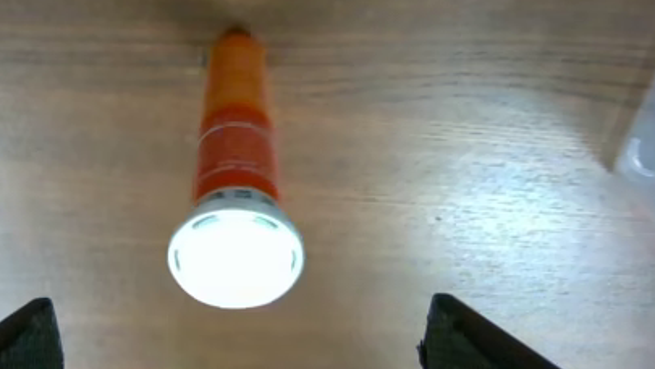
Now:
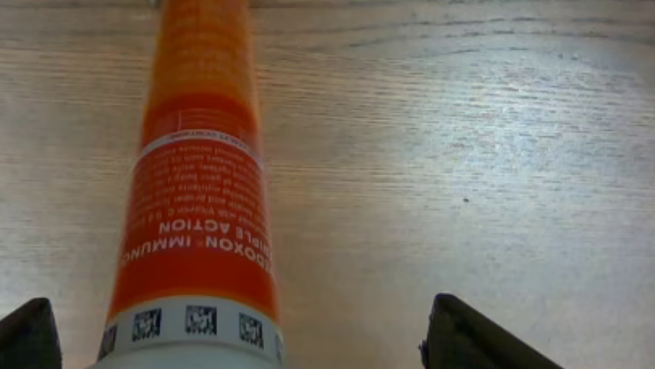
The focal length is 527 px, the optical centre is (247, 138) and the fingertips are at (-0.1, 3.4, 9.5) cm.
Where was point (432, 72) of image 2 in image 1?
[401, 112]
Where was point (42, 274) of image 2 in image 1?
[98, 280]
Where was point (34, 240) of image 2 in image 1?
[95, 249]
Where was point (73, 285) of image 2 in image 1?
[121, 292]
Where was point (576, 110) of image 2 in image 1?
[514, 144]
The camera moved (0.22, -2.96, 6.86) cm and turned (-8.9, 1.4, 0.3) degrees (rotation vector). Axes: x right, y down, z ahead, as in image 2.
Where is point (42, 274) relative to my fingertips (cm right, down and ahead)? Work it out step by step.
Match in image 1: (98, 280)
Lens distortion: small
Without the rotation = (98, 280) rotated by (8.9, -1.4, -0.3) degrees = (89, 197)
Parallax in y = 197 - 274 = -77 px
Pixels from centre = 197 - 138 = 59 px
Depth = (focal length * move down - pixels from centre * move ahead) / parallax = (527 * (-2.96) - 59 * 6.86) / (-77) = (-1559.92 - 404.74) / (-77) = -1964.66 / (-77) = 25.5 cm
Right of the camera = (x - centre x) * depth / focal length = (42 - 247) * 25.5 / 527 = -9.9 cm
Down from the camera = (y - centre y) * depth / focal length = (274 - 138) * 25.5 / 527 = 6.6 cm
Offset = (right, down, depth) - fingertips = (-9.9, 6.6, 25.5) - (-0.1, 3.4, 9.5) = (-9.8, 3.2, 16.0) cm
Between the fingers? no
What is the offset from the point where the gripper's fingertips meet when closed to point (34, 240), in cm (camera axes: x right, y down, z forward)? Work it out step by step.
Match in image 1: (95, 249)
Lens distortion: small
Without the rotation = (95, 249) rotated by (8.9, -1.4, -0.3) degrees = (85, 167)
Parallax in y = 167 - 240 = -73 px
Pixels from centre = 167 - 138 = 29 px
Depth = (focal length * move down - pixels from centre * move ahead) / parallax = (527 * (-2.96) - 29 * 6.86) / (-73) = (-1559.92 - 198.94) / (-73) = -1758.86 / (-73) = 24.1 cm
Right of the camera = (x - centre x) * depth / focal length = (34 - 247) * 24.1 / 527 = -9.7 cm
Down from the camera = (y - centre y) * depth / focal length = (240 - 138) * 24.1 / 527 = 4.7 cm
Offset = (right, down, depth) - fingertips = (-9.7, 4.7, 24.1) - (-0.1, 3.4, 9.5) = (-9.6, 1.3, 14.6) cm
Between the fingers? no
